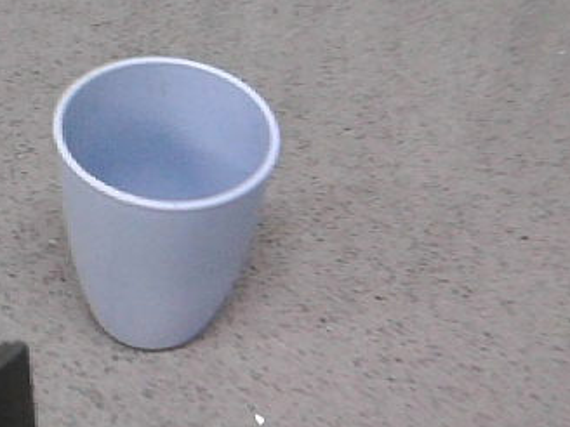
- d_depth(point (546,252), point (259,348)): 6.8 cm
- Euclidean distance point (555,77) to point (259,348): 29.6 cm
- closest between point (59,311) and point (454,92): point (59,311)
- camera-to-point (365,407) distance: 36.0 cm
